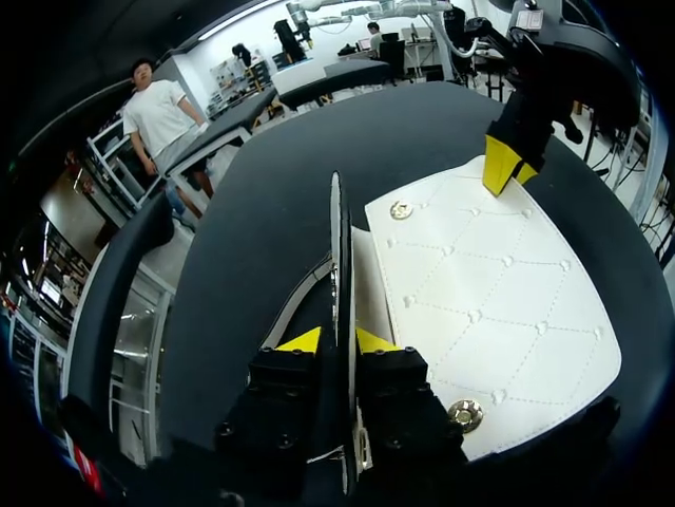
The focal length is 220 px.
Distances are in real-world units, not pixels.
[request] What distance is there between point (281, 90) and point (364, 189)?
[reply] Approximately 1.358 metres.
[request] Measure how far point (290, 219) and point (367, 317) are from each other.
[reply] Approximately 0.185 metres.
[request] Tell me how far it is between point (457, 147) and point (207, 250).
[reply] Approximately 0.424 metres.
